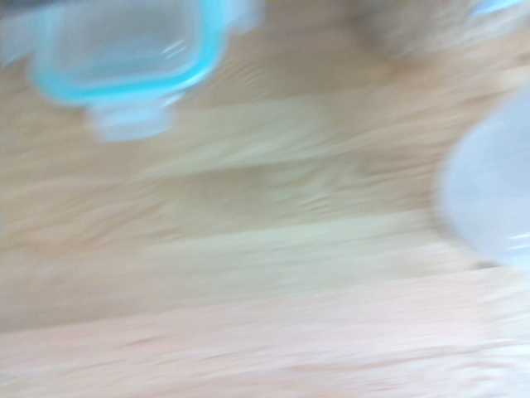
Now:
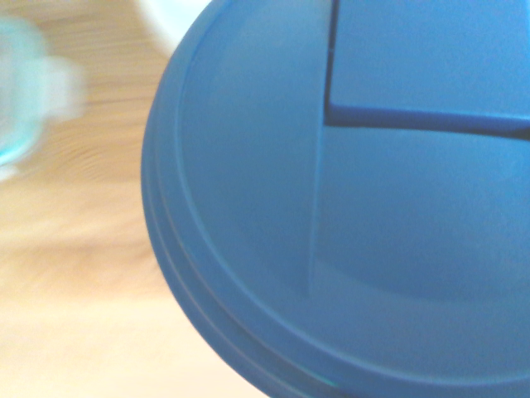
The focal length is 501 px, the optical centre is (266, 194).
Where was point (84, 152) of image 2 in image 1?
[240, 70]
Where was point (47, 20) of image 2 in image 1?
out of view
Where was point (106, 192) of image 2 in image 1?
[270, 109]
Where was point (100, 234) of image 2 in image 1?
[271, 152]
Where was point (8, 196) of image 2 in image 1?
[169, 122]
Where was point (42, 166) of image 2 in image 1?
[198, 88]
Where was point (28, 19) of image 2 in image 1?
out of view
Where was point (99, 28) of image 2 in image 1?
out of view
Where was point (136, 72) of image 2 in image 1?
out of view
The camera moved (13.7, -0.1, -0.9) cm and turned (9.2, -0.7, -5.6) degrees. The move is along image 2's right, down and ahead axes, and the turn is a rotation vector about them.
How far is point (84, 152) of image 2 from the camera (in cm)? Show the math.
Match in image 1: (240, 70)
Lens distortion: small
With the camera's turn undone = (240, 70) rotated by (-9.2, 0.7, 5.6) degrees = (255, 151)
Disparity in x = 255 − 84 = 171 px
Pixels from centre = 255 − 266 = -11 px
Depth = (focal length × move right − pixels from centre × move ahead) / disparity = (501 × 13.7 − (-11) × (-0.9)) / 171 = (6863.7 − 9.9) / 171 = 6853.8 / 171 = 40.1 cm
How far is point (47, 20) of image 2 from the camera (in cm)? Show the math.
Match in image 1: out of view, so can't triangulate
Estimated depth ≈ 43.3 cm
